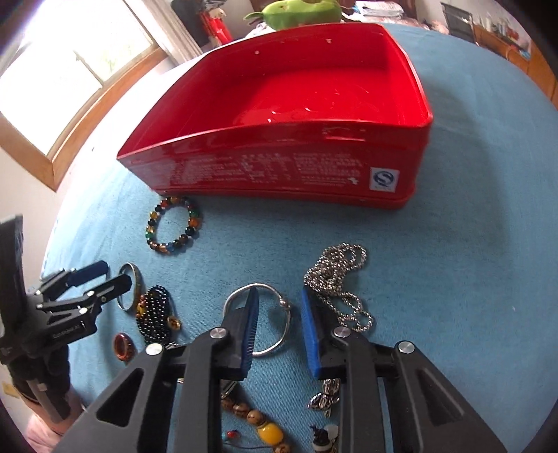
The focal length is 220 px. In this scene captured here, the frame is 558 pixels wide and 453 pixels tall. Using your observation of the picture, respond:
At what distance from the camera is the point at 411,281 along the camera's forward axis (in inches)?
4.21

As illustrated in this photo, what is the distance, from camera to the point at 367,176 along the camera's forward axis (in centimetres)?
10.5

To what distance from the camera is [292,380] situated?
10.7cm

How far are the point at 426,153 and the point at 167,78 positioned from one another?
757mm

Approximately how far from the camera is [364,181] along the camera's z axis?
0.358 ft

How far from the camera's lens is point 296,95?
20.5 cm

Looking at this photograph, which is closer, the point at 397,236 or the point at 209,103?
the point at 397,236

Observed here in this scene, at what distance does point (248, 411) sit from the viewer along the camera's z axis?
0.10m

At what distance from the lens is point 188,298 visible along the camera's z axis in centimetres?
14.8

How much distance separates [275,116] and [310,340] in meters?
0.21

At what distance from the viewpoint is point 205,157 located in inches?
4.87

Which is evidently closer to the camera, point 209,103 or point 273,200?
point 273,200

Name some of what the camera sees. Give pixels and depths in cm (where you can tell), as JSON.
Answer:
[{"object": "green plush toy", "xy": [299, 10]}, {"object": "silver chain", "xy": [330, 259]}, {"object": "multicoloured bead bracelet", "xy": [150, 230]}, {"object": "empty red tin", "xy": [279, 167], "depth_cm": 11.9}, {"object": "thin silver bangle", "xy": [276, 348]}, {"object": "wooden bead bracelet", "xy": [255, 417]}]

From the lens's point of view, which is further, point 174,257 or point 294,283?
point 174,257

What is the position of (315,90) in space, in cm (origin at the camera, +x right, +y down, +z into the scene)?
(4.2, -16.8, 20.0)

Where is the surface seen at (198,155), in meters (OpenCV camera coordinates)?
(-0.051, -0.053, 0.123)

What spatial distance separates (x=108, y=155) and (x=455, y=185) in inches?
23.73

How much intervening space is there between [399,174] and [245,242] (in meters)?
0.11
